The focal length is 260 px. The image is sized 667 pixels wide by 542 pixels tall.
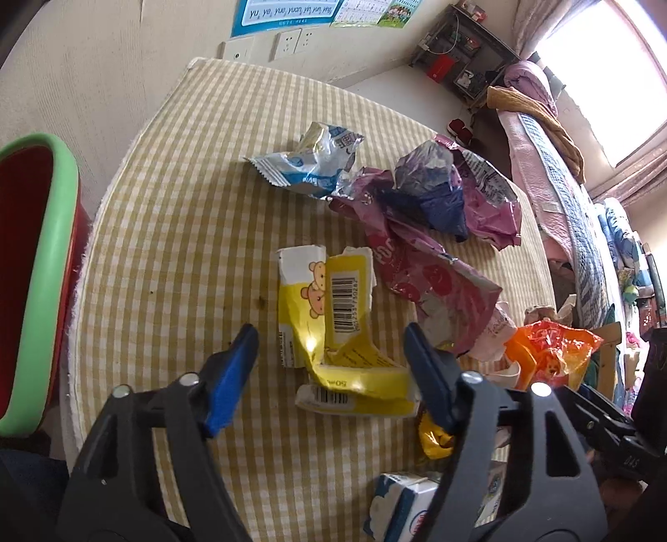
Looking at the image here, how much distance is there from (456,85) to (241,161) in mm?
2408

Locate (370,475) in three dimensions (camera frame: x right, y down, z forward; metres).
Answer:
(0.025, 0.138, 0.121)

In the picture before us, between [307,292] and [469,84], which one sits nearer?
[307,292]

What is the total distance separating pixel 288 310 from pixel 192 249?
7.5 centimetres

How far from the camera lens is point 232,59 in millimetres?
382

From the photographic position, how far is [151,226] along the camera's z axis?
12.8 cm

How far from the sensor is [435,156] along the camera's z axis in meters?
0.132

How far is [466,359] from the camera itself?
0.181 metres

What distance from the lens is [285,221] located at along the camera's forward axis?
0.164m

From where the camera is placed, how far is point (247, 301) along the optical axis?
0.451 ft

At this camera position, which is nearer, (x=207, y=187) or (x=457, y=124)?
(x=207, y=187)

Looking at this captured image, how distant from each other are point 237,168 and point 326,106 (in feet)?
0.415

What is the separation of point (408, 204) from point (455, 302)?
0.214ft

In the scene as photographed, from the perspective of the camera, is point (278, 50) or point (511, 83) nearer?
point (278, 50)

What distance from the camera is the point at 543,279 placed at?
0.939ft

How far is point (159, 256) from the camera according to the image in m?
0.125

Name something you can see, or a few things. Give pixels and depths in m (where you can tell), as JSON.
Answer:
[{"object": "checked tablecloth", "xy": [175, 233], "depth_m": 0.133}, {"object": "yellow wrapper", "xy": [333, 317], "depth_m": 0.115}, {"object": "blown-out window", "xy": [592, 62]}]

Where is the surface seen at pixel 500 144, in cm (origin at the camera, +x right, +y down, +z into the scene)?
(77.6, -54.1, 90.7)
